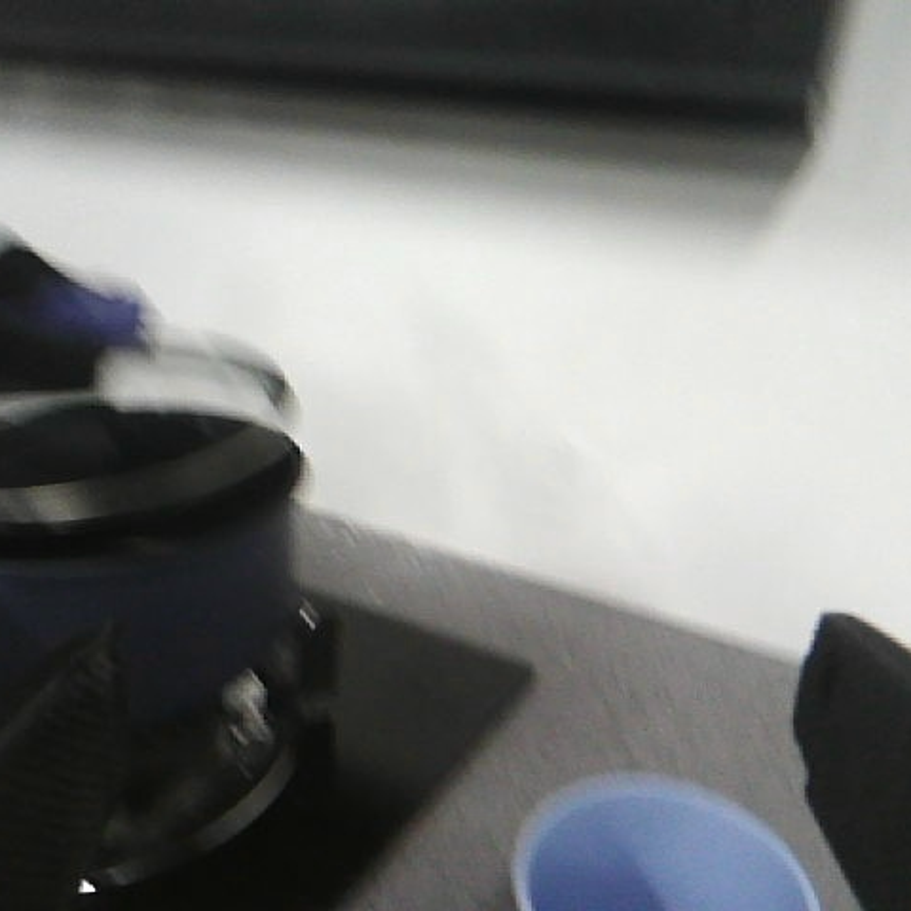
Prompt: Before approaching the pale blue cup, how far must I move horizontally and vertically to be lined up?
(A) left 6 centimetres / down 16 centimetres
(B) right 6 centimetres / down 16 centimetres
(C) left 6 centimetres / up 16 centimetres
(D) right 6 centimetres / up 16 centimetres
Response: B

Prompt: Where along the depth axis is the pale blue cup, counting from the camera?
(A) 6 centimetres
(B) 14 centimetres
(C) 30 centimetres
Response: C

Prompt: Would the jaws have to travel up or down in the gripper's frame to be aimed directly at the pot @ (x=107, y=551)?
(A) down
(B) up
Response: A

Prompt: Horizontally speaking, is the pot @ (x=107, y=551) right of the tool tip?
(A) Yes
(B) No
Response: B

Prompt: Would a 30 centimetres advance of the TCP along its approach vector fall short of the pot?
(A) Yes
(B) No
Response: B

